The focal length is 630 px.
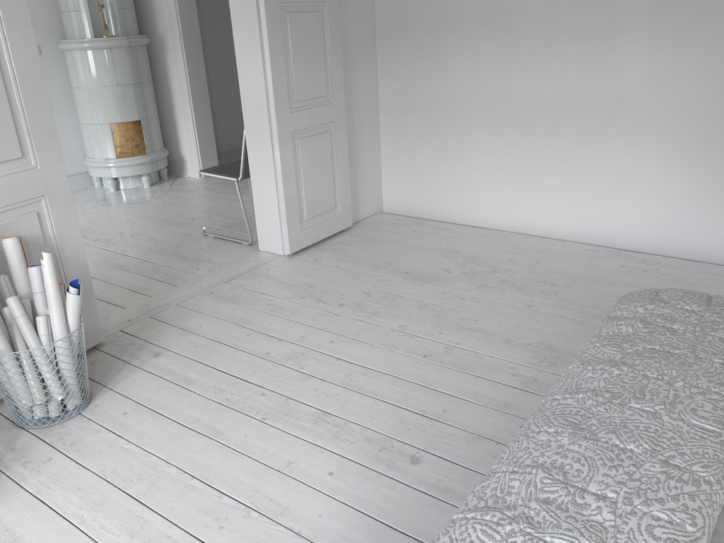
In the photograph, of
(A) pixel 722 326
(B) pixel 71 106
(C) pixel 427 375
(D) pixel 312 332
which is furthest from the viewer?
(B) pixel 71 106

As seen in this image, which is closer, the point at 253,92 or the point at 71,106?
the point at 253,92

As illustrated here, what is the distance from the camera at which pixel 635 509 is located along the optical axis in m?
1.04

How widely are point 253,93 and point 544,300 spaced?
6.68 feet

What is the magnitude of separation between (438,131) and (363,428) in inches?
103

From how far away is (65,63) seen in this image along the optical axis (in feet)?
18.7

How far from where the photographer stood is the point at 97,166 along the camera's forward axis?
18.8ft

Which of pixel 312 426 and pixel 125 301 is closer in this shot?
pixel 312 426

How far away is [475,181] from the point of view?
4.30 m

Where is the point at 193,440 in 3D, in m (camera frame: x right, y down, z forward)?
(-0.61, 0.62, 2.27)

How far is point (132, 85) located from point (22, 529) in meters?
4.52

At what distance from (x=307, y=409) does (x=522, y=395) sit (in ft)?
2.73

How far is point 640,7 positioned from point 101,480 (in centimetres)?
342

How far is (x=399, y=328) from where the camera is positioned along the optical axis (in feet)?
9.84

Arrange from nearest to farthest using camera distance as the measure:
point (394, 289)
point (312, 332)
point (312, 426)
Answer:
point (312, 426) → point (312, 332) → point (394, 289)

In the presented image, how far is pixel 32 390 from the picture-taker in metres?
2.36

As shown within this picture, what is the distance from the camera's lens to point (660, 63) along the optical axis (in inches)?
134

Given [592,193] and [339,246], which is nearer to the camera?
[592,193]

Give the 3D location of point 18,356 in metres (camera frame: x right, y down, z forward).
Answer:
(-1.30, 0.33, 2.37)

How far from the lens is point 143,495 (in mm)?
2016

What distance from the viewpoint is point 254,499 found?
1.97m

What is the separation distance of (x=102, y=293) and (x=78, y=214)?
190 cm

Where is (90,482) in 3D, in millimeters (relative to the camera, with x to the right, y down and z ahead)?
(-905, 710, 2087)
